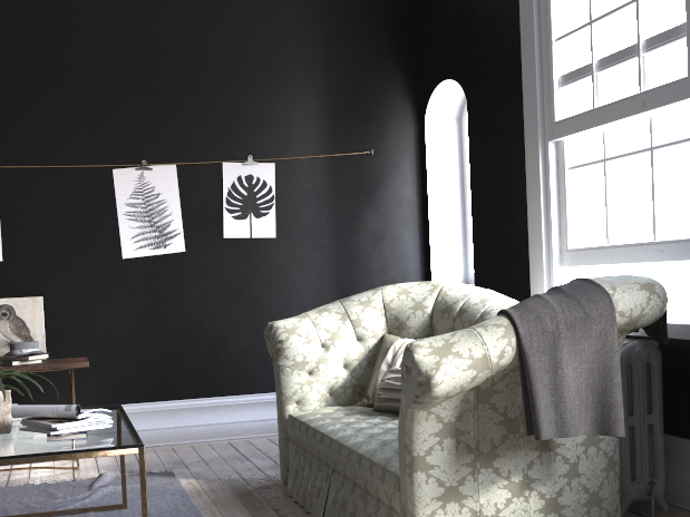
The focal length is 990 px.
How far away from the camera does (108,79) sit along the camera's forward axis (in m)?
7.29

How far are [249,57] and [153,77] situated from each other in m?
0.74

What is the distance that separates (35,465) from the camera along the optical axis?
668 cm

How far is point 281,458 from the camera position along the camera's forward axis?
18.7 feet

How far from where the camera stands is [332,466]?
464 centimetres

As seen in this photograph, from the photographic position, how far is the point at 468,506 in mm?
3574

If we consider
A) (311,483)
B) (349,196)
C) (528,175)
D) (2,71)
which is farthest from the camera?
(349,196)

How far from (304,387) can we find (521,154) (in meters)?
2.03

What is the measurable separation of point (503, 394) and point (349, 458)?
3.26 feet

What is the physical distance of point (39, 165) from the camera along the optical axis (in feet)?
23.4

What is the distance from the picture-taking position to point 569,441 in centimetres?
371

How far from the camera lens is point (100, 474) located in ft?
19.8

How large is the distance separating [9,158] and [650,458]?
15.8 feet

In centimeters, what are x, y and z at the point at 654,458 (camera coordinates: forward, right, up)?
(463, 146, -94)

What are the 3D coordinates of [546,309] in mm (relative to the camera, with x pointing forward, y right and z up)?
(3471, 706, -179)

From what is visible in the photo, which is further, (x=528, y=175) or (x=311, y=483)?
(x=528, y=175)

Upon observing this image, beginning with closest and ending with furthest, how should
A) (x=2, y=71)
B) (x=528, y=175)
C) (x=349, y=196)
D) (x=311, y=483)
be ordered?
(x=311, y=483) < (x=528, y=175) < (x=2, y=71) < (x=349, y=196)

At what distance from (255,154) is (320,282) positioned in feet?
3.60

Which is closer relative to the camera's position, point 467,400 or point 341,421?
point 467,400

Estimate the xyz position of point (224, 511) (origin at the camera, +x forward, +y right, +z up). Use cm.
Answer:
(503, -62, -131)

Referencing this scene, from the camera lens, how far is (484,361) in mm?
3378

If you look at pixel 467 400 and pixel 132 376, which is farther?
pixel 132 376

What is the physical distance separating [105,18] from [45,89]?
69 centimetres
